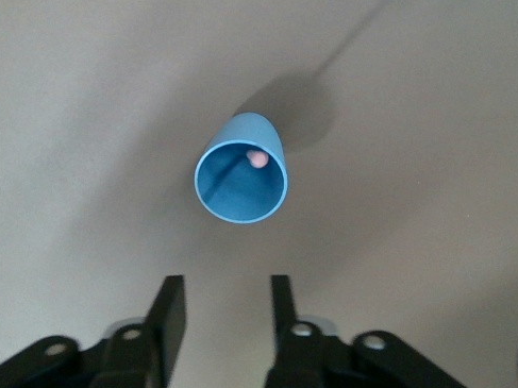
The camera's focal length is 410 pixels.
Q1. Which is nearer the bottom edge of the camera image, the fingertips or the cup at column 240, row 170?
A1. The fingertips

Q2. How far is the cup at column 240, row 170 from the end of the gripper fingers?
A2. Approx. 24.3 cm

